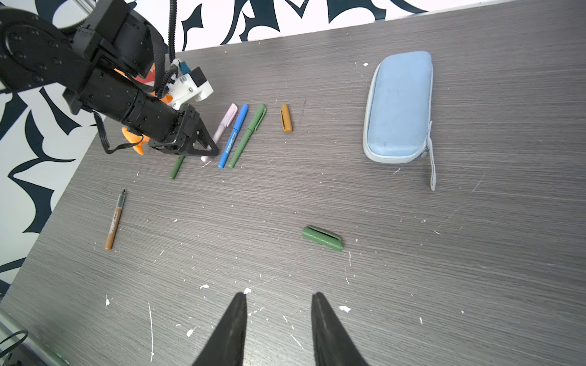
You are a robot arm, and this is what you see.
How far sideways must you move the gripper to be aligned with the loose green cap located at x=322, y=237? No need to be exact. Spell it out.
right sixty-two millimetres
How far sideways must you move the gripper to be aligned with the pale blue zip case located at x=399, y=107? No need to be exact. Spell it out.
right one hundred seventy-two millimetres
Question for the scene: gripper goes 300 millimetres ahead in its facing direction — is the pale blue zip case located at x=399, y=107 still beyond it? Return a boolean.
false
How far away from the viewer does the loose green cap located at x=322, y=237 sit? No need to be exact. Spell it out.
two hundred eighty-seven millimetres
